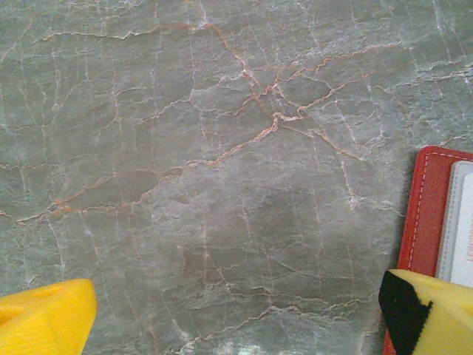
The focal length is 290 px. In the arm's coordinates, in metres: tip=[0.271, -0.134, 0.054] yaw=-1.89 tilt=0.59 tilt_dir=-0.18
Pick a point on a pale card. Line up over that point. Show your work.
Pale card: pixel (460, 222)
Spot straight below the gripper: (247, 263)
Offset right in the picture ~ 0.089 m
Offset up in the picture ~ 0.018 m
Picture right, in the arm's axes = (cos(yaw), sin(yaw)) = (cos(-1.89), sin(-1.89)) = (-0.314, -0.949)
Picture up, in the arm's axes = (-sin(yaw), cos(yaw)) = (0.949, -0.314)
Move = offset right * picture right + offset up * picture up = 0.089 * (-0.314, -0.949) + 0.018 * (0.949, -0.314) = (-0.011, -0.090) m
New position = tip + move = (0.271, -0.134) + (-0.011, -0.090) = (0.260, -0.224) m
Length of the move = sqrt((-0.011)**2 + (-0.090)**2) = 0.091 m
Already lined up (within 0.02 m)? 0.091 >= 0.02, so no
